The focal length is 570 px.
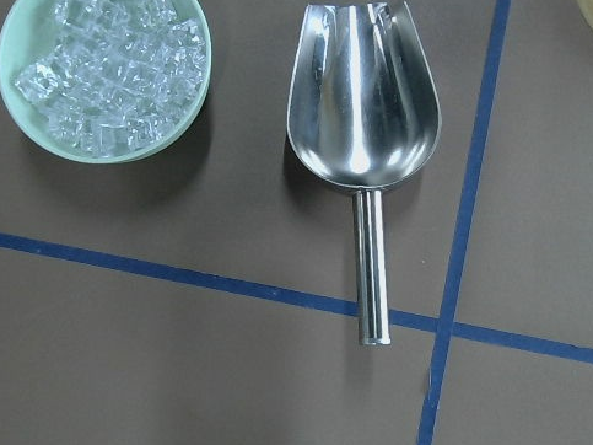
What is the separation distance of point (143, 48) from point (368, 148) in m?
0.16

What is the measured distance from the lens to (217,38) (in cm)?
41.5

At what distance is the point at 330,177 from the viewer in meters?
0.36

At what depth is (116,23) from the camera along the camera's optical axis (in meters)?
0.38

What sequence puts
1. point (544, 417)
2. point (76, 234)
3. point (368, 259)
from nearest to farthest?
point (368, 259) < point (544, 417) < point (76, 234)

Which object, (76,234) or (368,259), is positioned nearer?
(368,259)

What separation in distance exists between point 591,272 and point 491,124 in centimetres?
12.1

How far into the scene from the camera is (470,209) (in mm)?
391

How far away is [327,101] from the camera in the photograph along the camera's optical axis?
37.8 cm

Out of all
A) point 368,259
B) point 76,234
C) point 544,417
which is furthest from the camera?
point 76,234

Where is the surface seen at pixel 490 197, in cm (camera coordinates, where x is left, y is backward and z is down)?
(-13.4, -39.1, -1.7)

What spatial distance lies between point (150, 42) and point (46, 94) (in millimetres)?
75

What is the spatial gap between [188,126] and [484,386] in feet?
0.85

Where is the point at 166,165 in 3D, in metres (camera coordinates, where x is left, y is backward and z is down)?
(0.092, -0.406, -0.040)

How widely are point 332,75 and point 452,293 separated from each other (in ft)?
0.55

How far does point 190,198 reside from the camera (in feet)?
1.32

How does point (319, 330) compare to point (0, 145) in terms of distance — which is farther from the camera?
point (0, 145)

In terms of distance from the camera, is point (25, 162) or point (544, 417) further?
point (25, 162)

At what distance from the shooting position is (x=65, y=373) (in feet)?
1.28

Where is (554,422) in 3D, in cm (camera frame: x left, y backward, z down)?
(-17.2, -37.2, 13.3)

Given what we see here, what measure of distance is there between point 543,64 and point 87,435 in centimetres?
40.8

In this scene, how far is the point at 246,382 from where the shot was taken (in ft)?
1.26

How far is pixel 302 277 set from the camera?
39.1 centimetres
